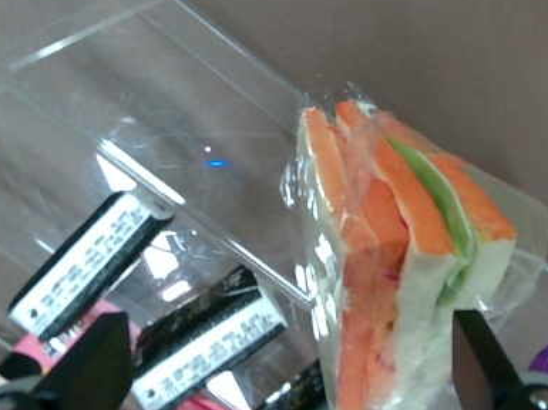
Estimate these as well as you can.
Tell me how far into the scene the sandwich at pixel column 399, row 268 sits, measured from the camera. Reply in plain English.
In camera coordinates, the sandwich at pixel column 399, row 268 has a depth of 16.6 centimetres.
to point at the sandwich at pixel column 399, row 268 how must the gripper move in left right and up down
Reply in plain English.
To point right at the sandwich at pixel column 399, row 268, I need to shift 3.0 centimetres to the right and 0.9 centimetres up.
